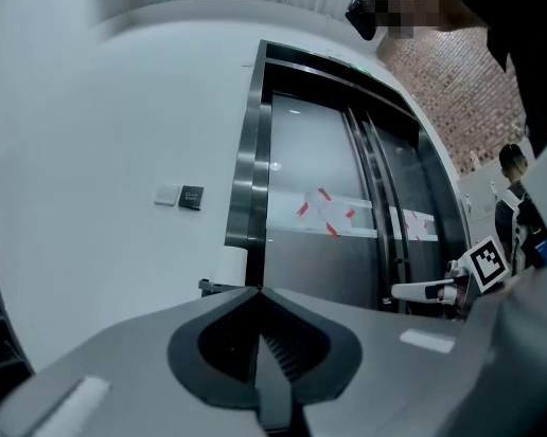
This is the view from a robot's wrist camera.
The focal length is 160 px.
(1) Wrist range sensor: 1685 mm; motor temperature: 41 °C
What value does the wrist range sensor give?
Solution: 1685 mm
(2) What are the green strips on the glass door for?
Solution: The strips on the glass door are red, not green, and the photo doesn't show what they are for.
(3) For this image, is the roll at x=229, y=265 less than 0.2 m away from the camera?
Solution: no
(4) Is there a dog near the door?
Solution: No, there is no dog in view.
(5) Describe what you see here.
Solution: A tall double door with a dark metal frame and frosted glass stands in a white wall, with red strips stuck on the glass. A gripper is in the foreground, and a white device with a black-and-white square marker is on the right. A person with dark hair stands at the far right, near a brick wall.
